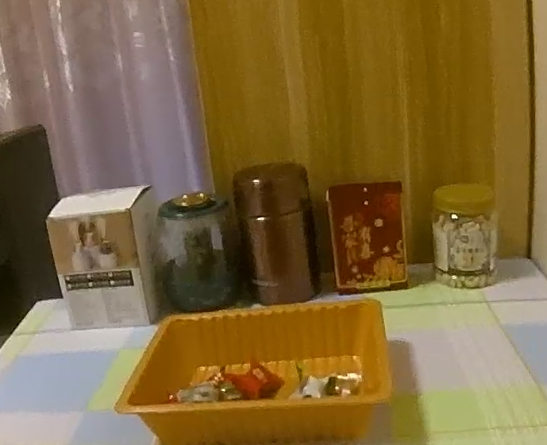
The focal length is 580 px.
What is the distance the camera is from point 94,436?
0.609m

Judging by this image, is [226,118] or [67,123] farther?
[67,123]

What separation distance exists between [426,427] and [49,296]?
2.809 ft

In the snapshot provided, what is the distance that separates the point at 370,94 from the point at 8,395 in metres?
0.667

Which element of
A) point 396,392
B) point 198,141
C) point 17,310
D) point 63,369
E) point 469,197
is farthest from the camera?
point 198,141

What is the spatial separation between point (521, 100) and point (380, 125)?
229mm

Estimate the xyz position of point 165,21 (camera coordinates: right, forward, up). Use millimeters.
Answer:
(-306, 1637, 590)

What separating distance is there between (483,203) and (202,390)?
1.559 ft

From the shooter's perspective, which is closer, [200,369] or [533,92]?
[200,369]

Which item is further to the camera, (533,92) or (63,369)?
(533,92)

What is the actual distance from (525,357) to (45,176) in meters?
1.026

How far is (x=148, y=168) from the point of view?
1819 mm

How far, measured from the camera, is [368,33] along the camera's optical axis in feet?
2.800

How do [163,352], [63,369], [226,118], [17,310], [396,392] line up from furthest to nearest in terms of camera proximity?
[17,310]
[226,118]
[63,369]
[163,352]
[396,392]

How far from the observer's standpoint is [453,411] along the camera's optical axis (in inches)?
22.62

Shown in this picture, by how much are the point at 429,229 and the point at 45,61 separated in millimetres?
1340

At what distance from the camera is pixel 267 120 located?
0.899 metres

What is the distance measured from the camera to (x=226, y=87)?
886 mm

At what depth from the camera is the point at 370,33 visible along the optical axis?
853 mm

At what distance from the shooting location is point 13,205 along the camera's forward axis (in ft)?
3.562

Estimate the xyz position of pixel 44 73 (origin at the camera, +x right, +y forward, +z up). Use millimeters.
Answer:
(-707, 1739, 497)

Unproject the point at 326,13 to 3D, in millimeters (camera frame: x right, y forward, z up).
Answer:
(74, 847, 314)

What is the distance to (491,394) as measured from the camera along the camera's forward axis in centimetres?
59.4
